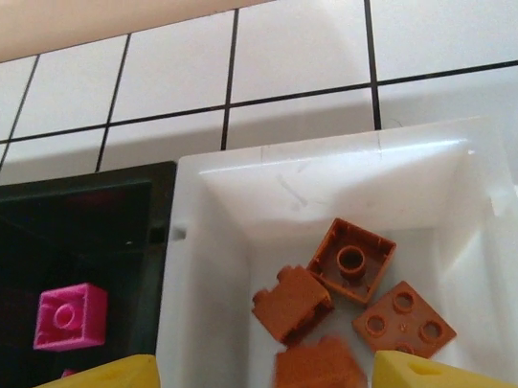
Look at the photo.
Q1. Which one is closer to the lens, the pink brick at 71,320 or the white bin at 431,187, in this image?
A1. the white bin

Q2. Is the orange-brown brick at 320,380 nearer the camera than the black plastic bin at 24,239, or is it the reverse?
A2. the orange-brown brick

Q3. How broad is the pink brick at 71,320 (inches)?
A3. around 1.5 inches

